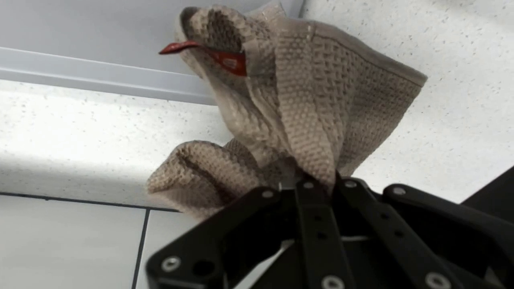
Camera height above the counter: 24.0 cm.
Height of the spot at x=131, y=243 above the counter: 5.4 cm.
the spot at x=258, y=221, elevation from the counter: 18.4 cm.
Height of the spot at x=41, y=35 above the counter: 0.0 cm.
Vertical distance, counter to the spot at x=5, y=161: 0.0 cm.
